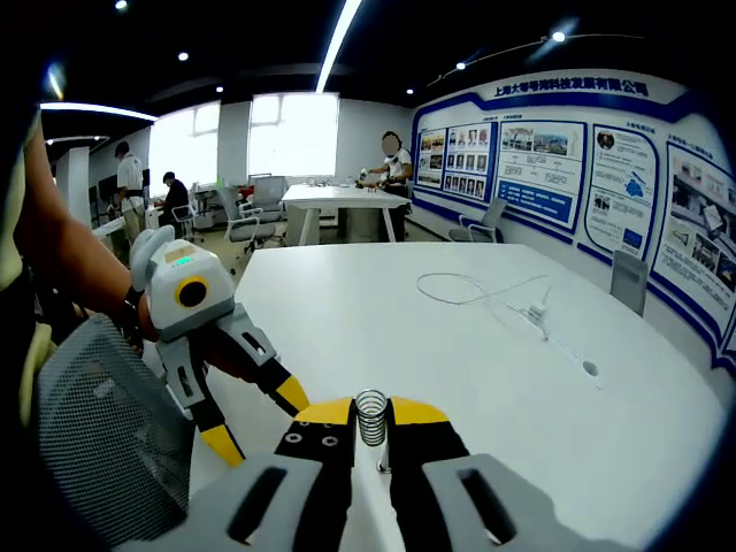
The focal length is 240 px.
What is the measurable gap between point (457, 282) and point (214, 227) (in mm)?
4684

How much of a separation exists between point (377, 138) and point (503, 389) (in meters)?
4.76

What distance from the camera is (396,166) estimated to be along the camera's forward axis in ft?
8.55

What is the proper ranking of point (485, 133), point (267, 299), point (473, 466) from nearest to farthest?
point (473, 466), point (267, 299), point (485, 133)

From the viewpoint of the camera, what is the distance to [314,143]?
3.77 meters

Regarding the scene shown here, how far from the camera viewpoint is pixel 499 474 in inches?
1.75

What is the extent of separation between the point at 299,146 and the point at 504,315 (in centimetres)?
443.4

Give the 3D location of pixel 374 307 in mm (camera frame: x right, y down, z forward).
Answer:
(4, 42, 451)

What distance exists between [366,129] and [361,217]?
247.8 centimetres

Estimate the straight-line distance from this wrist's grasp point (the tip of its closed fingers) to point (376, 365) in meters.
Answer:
0.20

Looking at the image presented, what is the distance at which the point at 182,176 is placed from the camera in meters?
3.19

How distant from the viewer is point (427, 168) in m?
3.83

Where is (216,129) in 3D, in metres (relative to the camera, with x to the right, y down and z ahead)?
(-2.847, -2.854, 3.079)

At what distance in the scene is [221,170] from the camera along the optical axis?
345.6cm

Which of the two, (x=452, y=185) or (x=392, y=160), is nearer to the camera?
(x=392, y=160)

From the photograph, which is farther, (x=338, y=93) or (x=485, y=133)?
(x=338, y=93)

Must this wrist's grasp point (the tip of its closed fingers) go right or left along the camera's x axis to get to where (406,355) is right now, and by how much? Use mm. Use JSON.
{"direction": "right", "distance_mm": 45}

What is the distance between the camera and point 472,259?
0.74m

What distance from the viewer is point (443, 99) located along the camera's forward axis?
9.785ft

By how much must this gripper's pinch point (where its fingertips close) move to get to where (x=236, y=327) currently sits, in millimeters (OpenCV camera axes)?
(-119, -26, 56)

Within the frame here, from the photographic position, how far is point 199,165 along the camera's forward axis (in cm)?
324.7

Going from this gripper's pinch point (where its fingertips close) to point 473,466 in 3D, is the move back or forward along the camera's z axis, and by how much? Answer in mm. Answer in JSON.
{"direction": "back", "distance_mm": 77}

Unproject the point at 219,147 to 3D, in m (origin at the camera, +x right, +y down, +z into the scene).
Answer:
(-2.796, -2.508, 3.258)

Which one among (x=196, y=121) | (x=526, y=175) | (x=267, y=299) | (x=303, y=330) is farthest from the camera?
(x=196, y=121)

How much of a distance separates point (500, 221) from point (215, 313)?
2933mm

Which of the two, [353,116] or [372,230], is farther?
[353,116]

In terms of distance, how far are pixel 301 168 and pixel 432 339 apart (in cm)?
437.5
